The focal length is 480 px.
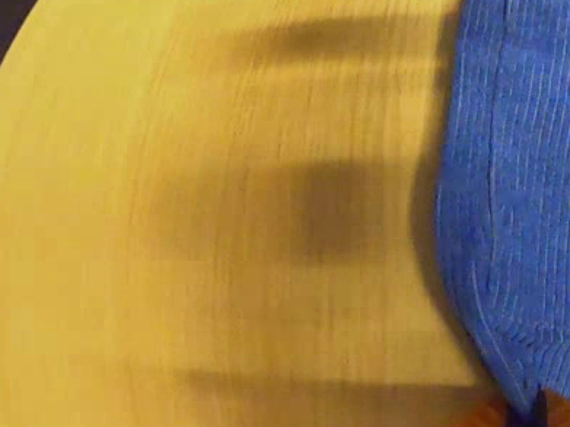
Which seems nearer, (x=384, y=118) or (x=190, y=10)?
(x=384, y=118)

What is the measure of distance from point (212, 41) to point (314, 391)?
0.191 meters

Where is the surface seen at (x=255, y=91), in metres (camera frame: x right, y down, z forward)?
(-0.017, -0.061, 0.209)

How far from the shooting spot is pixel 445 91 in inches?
6.58

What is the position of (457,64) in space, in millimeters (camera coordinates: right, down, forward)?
(61, -66, 162)

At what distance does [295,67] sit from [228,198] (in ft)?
0.229

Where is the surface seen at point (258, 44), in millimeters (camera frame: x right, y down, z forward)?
(-20, -90, 217)

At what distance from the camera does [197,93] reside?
22.4cm

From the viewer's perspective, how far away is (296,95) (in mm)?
198

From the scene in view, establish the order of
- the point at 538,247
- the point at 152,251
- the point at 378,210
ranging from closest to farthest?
the point at 538,247 → the point at 378,210 → the point at 152,251

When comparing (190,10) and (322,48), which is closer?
(322,48)

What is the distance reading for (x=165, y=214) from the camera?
0.216m

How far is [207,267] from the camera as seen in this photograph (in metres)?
0.199

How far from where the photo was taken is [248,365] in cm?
18.2

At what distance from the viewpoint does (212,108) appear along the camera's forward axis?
0.713 ft

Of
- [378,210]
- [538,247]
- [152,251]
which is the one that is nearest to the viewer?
[538,247]

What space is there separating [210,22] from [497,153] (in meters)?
0.176

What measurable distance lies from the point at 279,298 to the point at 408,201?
0.065 meters

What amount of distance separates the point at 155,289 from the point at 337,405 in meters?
0.102

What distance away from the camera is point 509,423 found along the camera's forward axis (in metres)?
0.109

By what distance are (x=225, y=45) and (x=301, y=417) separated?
19.3 centimetres

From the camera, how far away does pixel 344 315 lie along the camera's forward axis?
16.7cm

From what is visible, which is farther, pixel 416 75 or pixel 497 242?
pixel 416 75
